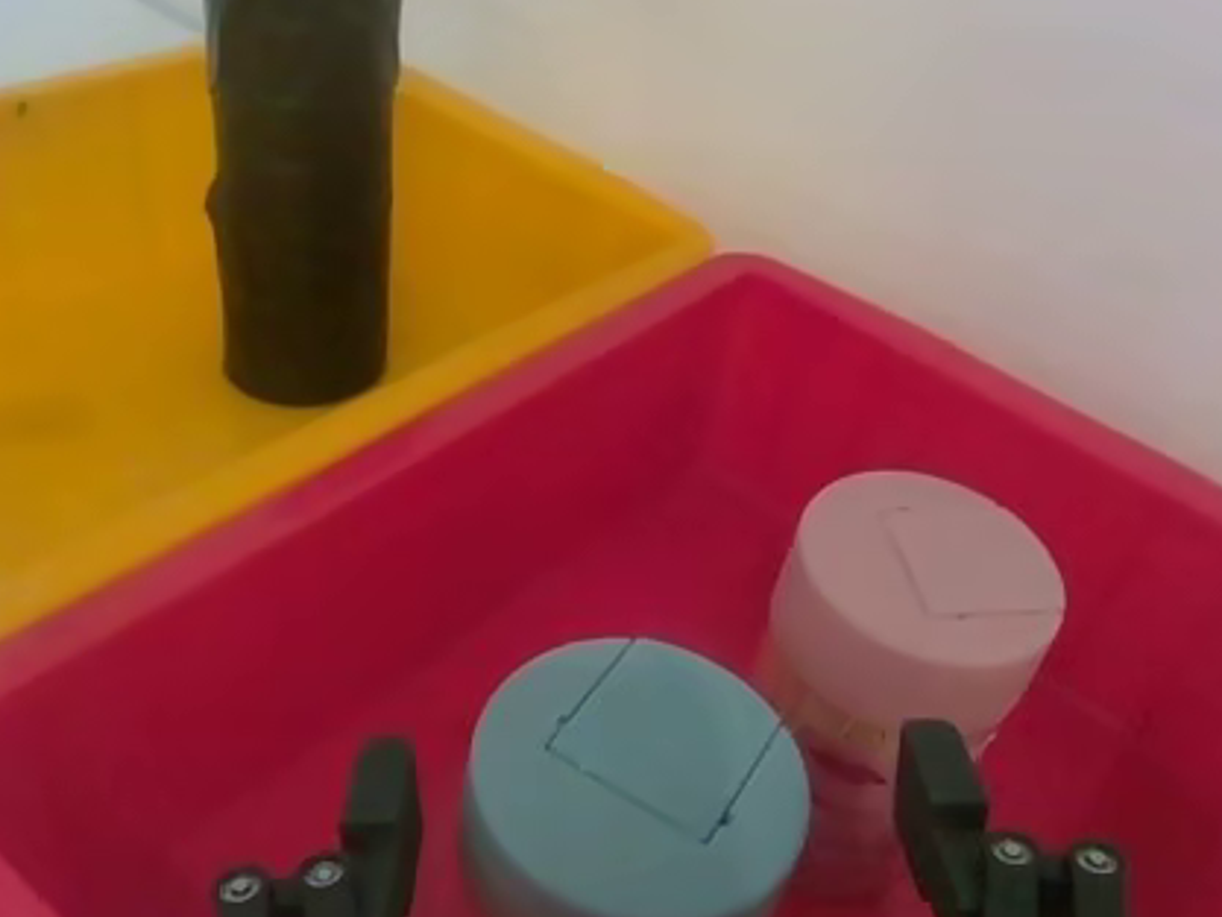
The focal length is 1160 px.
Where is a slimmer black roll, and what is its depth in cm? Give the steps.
Position in the image: (306, 92)
Edges: (212, 104), (391, 104)
Span in the image = 391 - 212 = 179 px
Physical span ≈ 4.3 cm
Depth = focal length × physical span / span in the image = 1160 × 4.3 / 179 = 27.9 cm
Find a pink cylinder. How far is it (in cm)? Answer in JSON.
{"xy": [912, 607], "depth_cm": 20.3}
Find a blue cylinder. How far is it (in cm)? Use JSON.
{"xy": [634, 786], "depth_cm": 16.4}
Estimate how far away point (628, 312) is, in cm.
28.4
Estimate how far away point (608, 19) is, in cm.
39.3
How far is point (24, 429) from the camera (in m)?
0.316
